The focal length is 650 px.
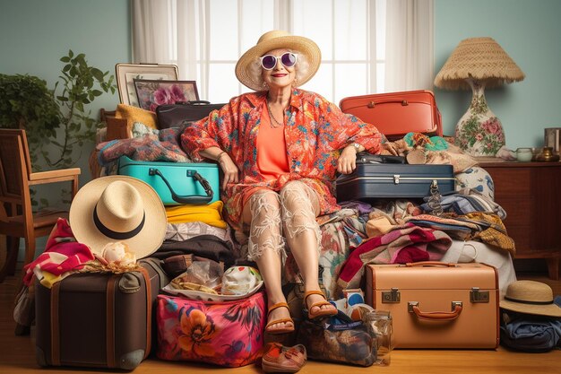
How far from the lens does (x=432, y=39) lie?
4539mm

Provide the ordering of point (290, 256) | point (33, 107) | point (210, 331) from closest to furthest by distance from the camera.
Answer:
point (210, 331) → point (290, 256) → point (33, 107)

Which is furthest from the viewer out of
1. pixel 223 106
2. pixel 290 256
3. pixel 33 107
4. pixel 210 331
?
pixel 33 107

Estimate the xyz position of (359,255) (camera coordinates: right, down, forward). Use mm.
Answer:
(334, 287, 2752)

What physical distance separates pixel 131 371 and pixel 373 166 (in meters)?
1.41

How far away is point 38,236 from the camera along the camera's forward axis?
3354 millimetres

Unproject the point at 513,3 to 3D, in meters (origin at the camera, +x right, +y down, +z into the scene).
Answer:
(1.62, -1.28, 4.55)

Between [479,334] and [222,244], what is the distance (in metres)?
1.11

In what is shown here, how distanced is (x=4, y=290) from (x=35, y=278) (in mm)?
1578

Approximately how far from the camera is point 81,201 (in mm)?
2623

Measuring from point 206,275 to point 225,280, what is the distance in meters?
0.11

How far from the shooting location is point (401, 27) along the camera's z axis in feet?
14.9

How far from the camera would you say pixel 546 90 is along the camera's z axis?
4.55 metres

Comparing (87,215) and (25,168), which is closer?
(87,215)

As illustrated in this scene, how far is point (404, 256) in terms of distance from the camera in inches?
106

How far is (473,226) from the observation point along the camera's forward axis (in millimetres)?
2750

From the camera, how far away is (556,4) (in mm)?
4531

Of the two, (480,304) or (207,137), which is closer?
(480,304)

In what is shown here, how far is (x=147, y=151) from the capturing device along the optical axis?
300 cm

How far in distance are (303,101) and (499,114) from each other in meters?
1.96

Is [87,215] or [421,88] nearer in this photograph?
[87,215]

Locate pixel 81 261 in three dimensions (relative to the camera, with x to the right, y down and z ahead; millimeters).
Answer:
(-738, 275, 2416)

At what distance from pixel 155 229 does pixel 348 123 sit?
1123mm
